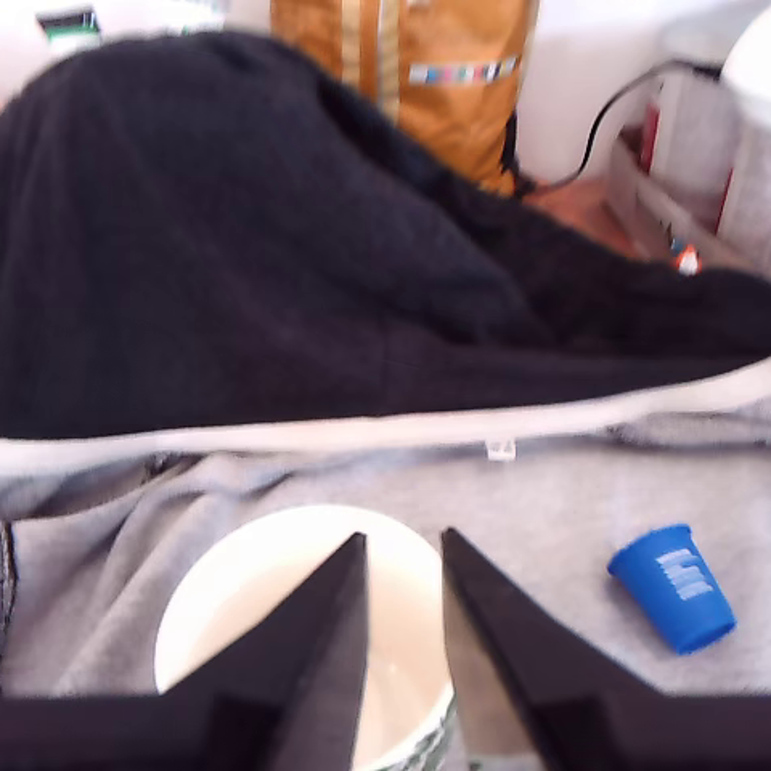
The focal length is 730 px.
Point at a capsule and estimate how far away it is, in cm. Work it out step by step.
Pixel: (673, 587)
Opposite edges: (640, 608), (710, 571)
Size in the image = √((710 - 640)² + (608 - 571)²) = 79 px
Physical size ≈ 2.7 cm
Depth = focal length × physical size / size in the image = 730 × 2.7 / 79 = 24.9 cm
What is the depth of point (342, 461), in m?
0.32
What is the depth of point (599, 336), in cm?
35.4
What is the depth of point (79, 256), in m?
0.27
